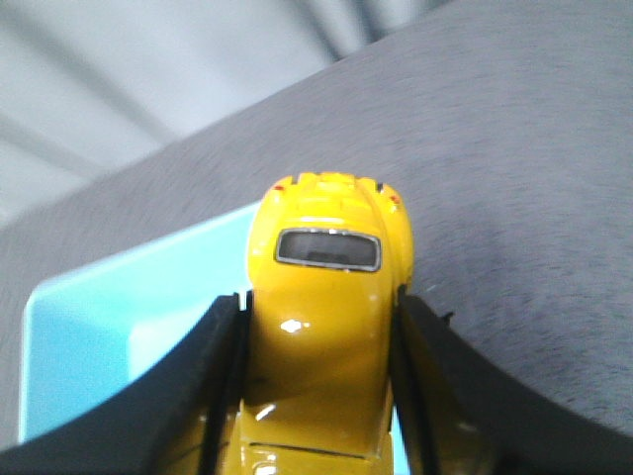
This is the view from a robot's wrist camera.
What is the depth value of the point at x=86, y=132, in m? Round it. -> Roughly 0.47 metres.
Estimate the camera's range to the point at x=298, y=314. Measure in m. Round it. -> Roughly 0.11 metres.
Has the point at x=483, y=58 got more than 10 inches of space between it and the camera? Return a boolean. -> True
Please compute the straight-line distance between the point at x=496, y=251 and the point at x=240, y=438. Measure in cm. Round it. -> Roughly 29 centimetres.
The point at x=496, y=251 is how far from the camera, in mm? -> Roughly 362 millimetres.
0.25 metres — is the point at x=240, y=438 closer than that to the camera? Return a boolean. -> True
